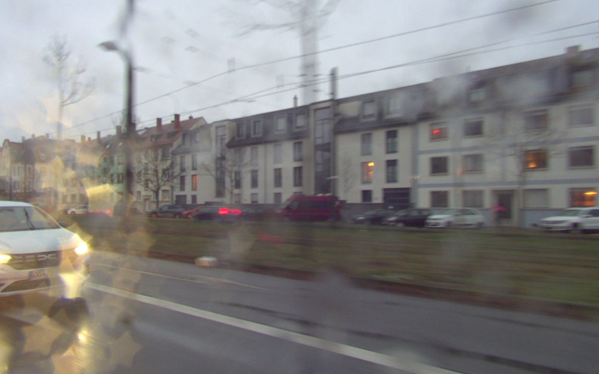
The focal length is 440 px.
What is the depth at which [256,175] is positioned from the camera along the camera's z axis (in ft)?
177

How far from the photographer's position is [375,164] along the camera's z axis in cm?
4417

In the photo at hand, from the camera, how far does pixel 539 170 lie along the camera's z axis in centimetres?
3589

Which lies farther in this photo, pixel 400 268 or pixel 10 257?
pixel 400 268

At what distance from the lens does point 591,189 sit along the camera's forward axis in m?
34.0

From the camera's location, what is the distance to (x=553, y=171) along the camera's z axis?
35372mm

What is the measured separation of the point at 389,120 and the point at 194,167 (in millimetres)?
30121

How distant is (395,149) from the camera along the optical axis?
142 ft

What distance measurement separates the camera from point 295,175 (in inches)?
1982

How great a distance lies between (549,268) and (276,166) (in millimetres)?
43971

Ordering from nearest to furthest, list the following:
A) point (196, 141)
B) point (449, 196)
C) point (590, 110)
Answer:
point (590, 110)
point (449, 196)
point (196, 141)

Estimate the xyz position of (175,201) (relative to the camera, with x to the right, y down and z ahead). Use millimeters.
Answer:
(-18414, 2093, 63172)

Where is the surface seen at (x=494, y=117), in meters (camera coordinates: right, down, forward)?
(16.08, -5.59, 37.95)

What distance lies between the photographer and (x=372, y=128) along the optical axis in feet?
145

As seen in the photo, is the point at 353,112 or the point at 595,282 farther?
the point at 353,112

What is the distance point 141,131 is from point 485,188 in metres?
29.0

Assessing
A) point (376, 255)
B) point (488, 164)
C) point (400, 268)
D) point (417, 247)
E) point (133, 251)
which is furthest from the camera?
point (488, 164)

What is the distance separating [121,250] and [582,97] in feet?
116

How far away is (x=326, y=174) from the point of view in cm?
4770

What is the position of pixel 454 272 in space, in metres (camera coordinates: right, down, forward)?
(2.67, 1.45, 7.85)

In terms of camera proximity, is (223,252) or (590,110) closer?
(223,252)

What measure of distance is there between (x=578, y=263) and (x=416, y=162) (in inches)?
1271

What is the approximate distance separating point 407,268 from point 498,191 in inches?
1291
